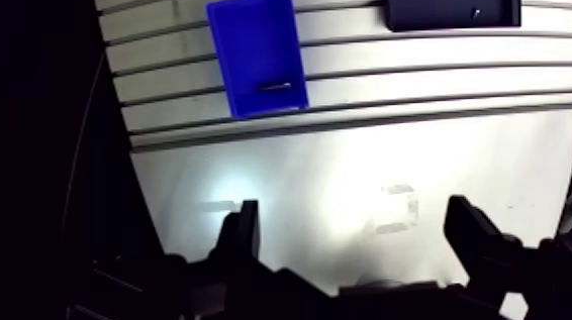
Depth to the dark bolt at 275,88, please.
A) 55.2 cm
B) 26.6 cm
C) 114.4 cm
A) 55.2 cm

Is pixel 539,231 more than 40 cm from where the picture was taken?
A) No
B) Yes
B) Yes

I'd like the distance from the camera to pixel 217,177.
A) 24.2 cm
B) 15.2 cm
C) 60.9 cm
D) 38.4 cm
C) 60.9 cm

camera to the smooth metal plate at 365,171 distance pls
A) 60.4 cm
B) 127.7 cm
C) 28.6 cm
A) 60.4 cm

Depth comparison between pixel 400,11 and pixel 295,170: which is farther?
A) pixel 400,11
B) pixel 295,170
B) pixel 295,170

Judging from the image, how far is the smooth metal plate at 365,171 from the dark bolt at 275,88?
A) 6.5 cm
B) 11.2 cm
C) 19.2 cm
C) 19.2 cm

